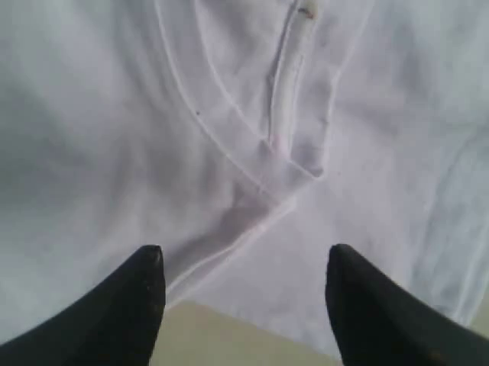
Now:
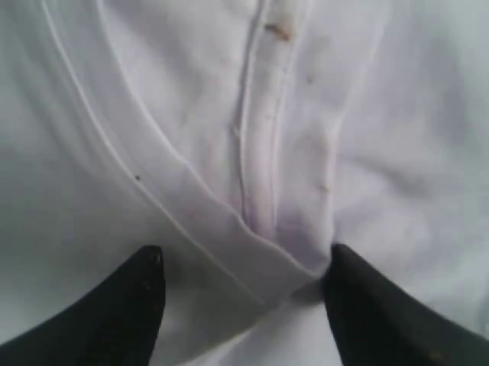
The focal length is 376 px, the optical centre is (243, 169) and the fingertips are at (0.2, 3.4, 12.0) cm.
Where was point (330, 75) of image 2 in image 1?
[336, 42]
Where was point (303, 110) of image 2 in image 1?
[317, 65]
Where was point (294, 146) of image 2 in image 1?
[309, 90]
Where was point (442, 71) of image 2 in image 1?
[405, 44]
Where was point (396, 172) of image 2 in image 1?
[374, 113]
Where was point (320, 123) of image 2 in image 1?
[327, 71]
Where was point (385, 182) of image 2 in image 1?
[366, 120]
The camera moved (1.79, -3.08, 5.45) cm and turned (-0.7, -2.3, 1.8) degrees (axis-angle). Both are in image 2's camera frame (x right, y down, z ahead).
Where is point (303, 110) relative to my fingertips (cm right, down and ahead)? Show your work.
Same point in image 1: (317, 65)
Lens distortion: small
With the camera's turn undone = (317, 65) rotated by (0.7, 2.3, -1.8) degrees = (330, 57)
Disparity in y = 57 − 110 = -53 px
Pixels from centre = 57 − 169 = -112 px
Depth = (focal length × move down − pixels from centre × move ahead) / disparity = (376 × (-3.08) − (-112) × 5.45) / (-53) = (-1158.08 − (-610.4)) / (-53) = -547.68 / (-53) = 10.3 cm
Right of the camera = (x − centre x) × depth / focal length = (303 − 243) × 10.3 / 376 = 1.6 cm
Down from the camera = (y − centre y) × depth / focal length = (110 − 169) × 10.3 / 376 = -1.6 cm
From the fingertips = (right, down, depth) − fingertips = (1.6, -1.6, 10.3) − (0.2, 3.4, 12.0) = (1.4, -5.0, -1.7) cm
Would closing now pinch that exact spot? no
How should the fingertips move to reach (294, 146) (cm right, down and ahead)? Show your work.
Same point in image 1: (309, 90)
Lens distortion: small
With the camera's turn undone = (309, 90) rotated by (0.7, 2.3, -1.8) degrees = (322, 82)
Disparity in y = 82 − 146 = -64 px
Pixels from centre = 82 − 169 = -87 px
Depth = (focal length × move down − pixels from centre × move ahead) / disparity = (376 × (-3.08) − (-87) × 5.45) / (-64) = (-1158.08 − (-474.15)) / (-64) = -683.93 / (-64) = 10.7 cm
Right of the camera = (x − centre x) × depth / focal length = (294 − 243) × 10.7 / 376 = 1.5 cm
Down from the camera = (y − centre y) × depth / focal length = (146 − 169) × 10.7 / 376 = -0.7 cm
From the fingertips = (right, down, depth) − fingertips = (1.5, -0.7, 10.7) − (0.2, 3.4, 12.0) = (1.3, -4.1, -1.3) cm
Would closing now pinch that exact spot? no
